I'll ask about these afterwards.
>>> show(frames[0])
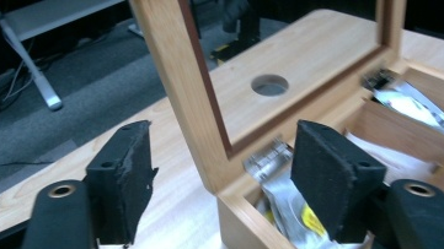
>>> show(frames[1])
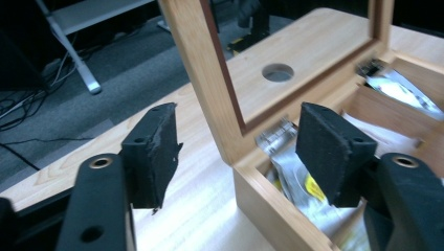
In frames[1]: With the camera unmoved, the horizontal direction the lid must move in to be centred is left.
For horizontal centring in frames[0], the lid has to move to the left.
